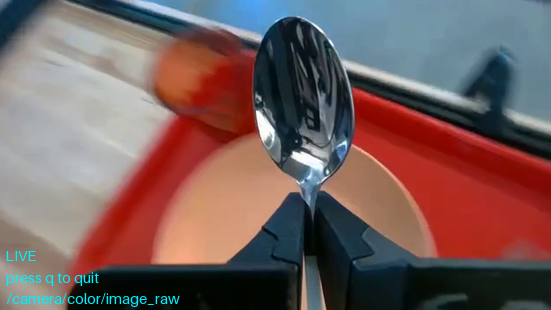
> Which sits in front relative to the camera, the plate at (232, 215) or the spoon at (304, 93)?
spoon
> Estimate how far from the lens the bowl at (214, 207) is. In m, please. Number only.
0.296
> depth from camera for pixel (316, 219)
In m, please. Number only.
0.087
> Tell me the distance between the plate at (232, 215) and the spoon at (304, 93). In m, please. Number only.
0.225
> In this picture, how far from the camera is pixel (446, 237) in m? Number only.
0.269
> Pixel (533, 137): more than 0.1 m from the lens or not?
yes
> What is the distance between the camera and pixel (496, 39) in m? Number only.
1.285
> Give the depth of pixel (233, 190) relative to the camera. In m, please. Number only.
0.301
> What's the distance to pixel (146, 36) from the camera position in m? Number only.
0.443
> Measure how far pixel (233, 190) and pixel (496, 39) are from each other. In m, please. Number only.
1.558
